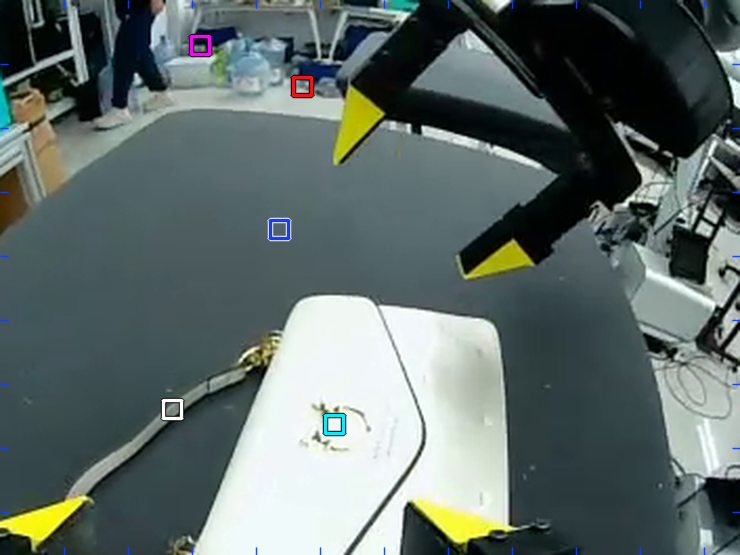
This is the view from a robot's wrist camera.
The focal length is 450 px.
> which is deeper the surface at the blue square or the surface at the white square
surface at the blue square
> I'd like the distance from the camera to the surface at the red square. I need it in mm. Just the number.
4263
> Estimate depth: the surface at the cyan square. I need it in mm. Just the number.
210
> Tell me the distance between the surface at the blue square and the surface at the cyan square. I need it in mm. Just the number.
270
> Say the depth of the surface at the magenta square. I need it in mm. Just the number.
4368
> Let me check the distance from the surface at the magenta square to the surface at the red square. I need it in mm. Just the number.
1395
